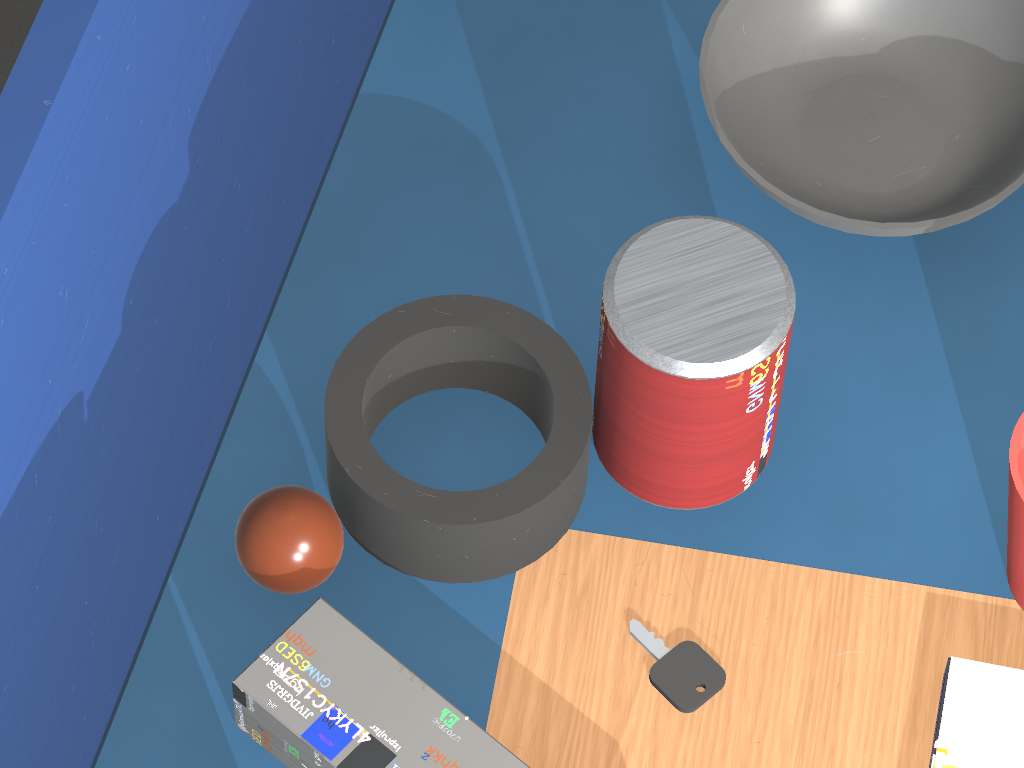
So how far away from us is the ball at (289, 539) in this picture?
From the viewpoint of this photo, the ball at (289, 539) is 1.42 m away.
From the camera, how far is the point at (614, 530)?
Measured from the camera, the point at (614, 530) is 1.48 m away.
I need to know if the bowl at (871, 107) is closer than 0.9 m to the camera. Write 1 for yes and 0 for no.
0
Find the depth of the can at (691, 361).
In camera coordinates, the can at (691, 361) has a depth of 1.39 m.
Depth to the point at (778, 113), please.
The distance from the camera to the point at (778, 113) is 1.58 m.
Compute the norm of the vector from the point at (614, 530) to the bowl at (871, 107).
The point at (614, 530) and the bowl at (871, 107) are 0.24 m apart.
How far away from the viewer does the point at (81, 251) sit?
The point at (81, 251) has a depth from the camera of 1.47 m.
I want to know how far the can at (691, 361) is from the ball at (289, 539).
Straight-line distance, the can at (691, 361) to the ball at (289, 539): 0.17 m.
